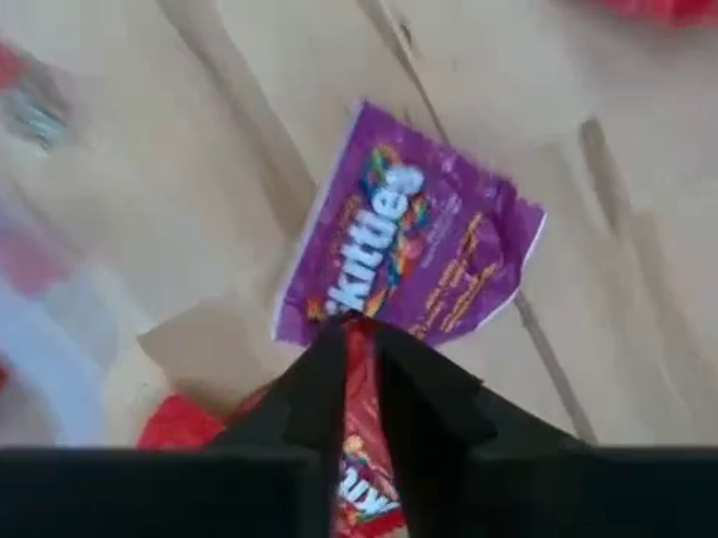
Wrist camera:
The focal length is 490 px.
the surface at (696,313) distance from viewpoint (inches): 7
sensor-to-surface at (407,242) distance (inches): 6
distance from camera to the surface at (609,230) (inches): 7
nearer the camera, the surface at (406,405) or the surface at (187,286): surface at (406,405)
viewer distance to the surface at (690,377) (inches): 8
